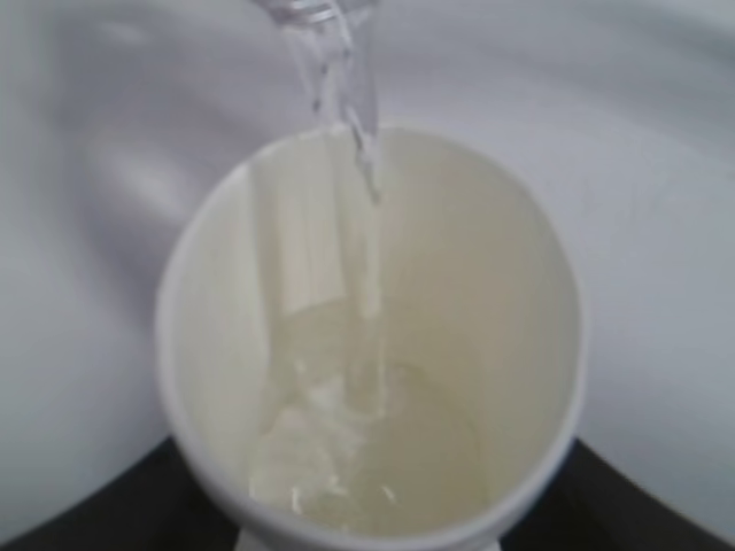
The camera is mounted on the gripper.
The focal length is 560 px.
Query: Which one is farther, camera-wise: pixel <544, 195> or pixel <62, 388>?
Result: Pixel <544, 195> is further away.
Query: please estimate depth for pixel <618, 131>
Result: About 291mm.
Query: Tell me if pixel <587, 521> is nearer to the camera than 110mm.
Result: Yep.
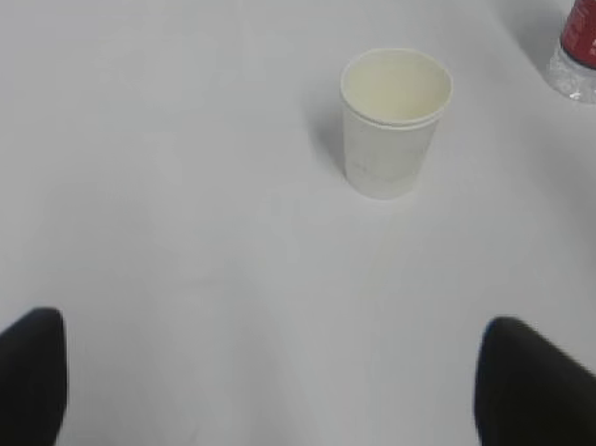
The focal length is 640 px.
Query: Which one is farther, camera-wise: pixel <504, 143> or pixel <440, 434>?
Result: Pixel <504, 143> is further away.
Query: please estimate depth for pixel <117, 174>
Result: About 462mm.
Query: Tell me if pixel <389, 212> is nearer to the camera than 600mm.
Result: Yep.
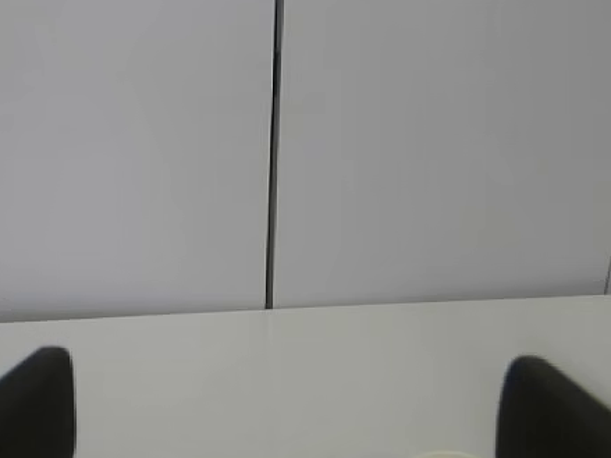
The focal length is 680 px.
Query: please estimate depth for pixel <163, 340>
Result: About 659mm.
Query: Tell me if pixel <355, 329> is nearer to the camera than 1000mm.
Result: Yep.
